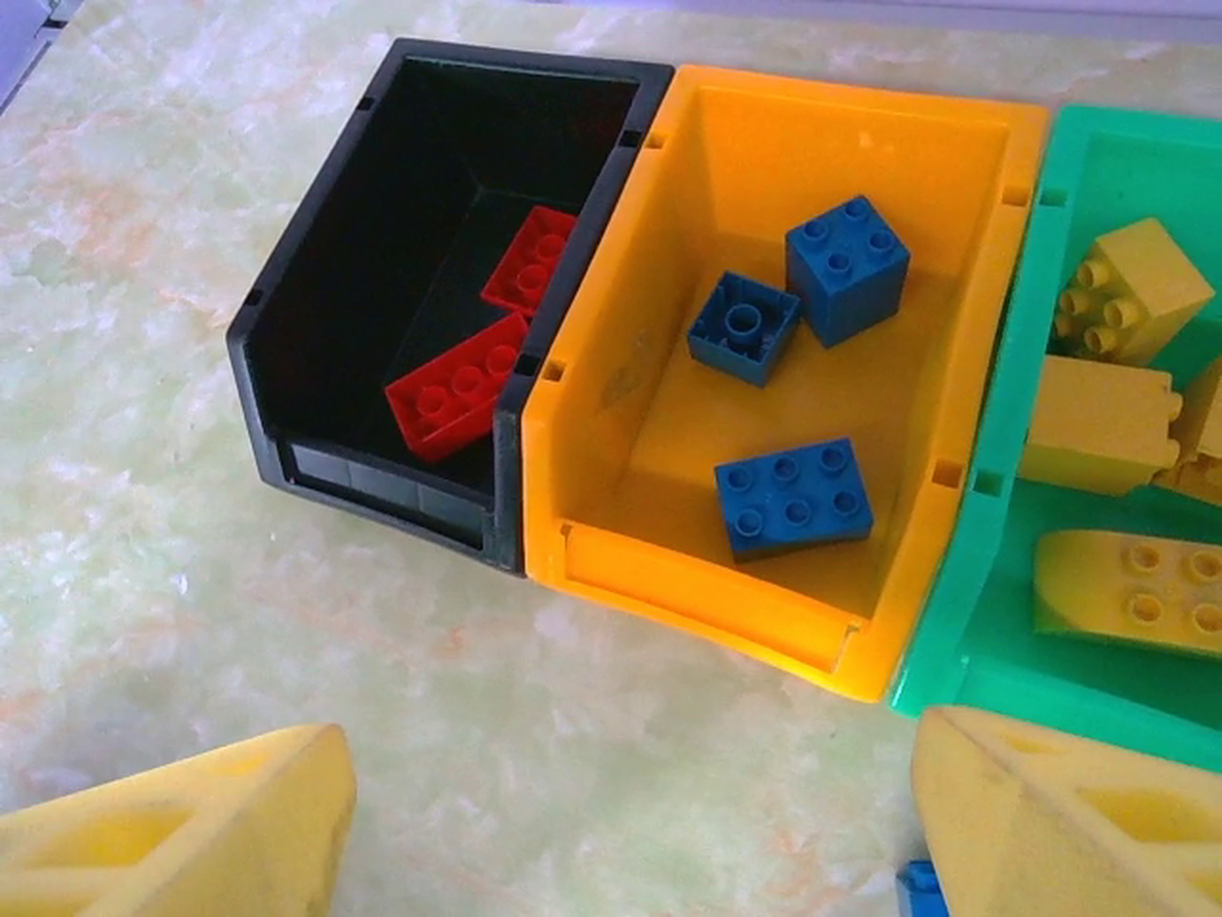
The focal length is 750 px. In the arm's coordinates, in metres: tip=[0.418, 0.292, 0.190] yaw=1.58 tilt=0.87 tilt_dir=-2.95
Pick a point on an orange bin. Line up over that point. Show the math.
Orange bin: at (697, 589)
Spot straight below the gripper: (744, 770)
Error right in the image ≈ -0.007 m
Error up in the image ≈ 0.051 m
Image right, in the arm's axes = (cos(yaw), sin(yaw)) = (cos(1.58), sin(1.58)) = (-0.009, 1.000)
Image up, in the arm's axes = (-sin(yaw), cos(yaw)) = (-1.000, -0.009)
Move = error right · image right + error up · image up = -0.007 · (-0.009, 1.000) + 0.051 · (-1.000, -0.009) = (-0.051, -0.007) m
New position = tip + move = (0.418, 0.292) + (-0.051, -0.007) = (0.367, 0.285) m
Length of the move = √((-0.051)² + (-0.007)²) = 0.051 m
Lined up before moving (within 0.02 m)? 0.051 ≥ 0.02, so no
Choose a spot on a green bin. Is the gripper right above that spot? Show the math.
Green bin: at (967, 574)
Spot straight below the gripper: (744, 770)
Error right in the image ≈ 0.065 m
Error up in the image ≈ 0.042 m
Image right, in the arm's axes = (cos(yaw), sin(yaw)) = (cos(1.58), sin(1.58)) = (-0.009, 1.000)
Image up, in the arm's axes = (-sin(yaw), cos(yaw)) = (-1.000, -0.009)
Move = error right · image right + error up · image up = 0.065 · (-0.009, 1.000) + 0.042 · (-1.000, -0.009) = (-0.043, 0.065) m
New position = tip + move = (0.418, 0.292) + (-0.043, 0.065) = (0.375, 0.357) m
Length of the move = √((-0.043)² + 0.065²) = 0.078 m
Lined up (within 0.02 m)? 0.078 ≥ 0.02, so no
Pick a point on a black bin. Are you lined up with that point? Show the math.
Black bin: at (382, 488)
Spot straight below the gripper: (744, 770)
Error right in the image ≈ -0.119 m
Error up in the image ≈ 0.098 m
Image right, in the arm's axes = (cos(yaw), sin(yaw)) = (cos(1.58), sin(1.58)) = (-0.009, 1.000)
Image up, in the arm's axes = (-sin(yaw), cos(yaw)) = (-1.000, -0.009)
Move = error right · image right + error up · image up = -0.119 · (-0.009, 1.000) + 0.098 · (-1.000, -0.009) = (-0.097, -0.120) m
New position = tip + move = (0.418, 0.292) + (-0.097, -0.120) = (0.321, 0.172) m
Length of the move = √((-0.097)² + (-0.120)²) = 0.154 m
Lined up (within 0.02 m)? 0.154 ≥ 0.02, so no
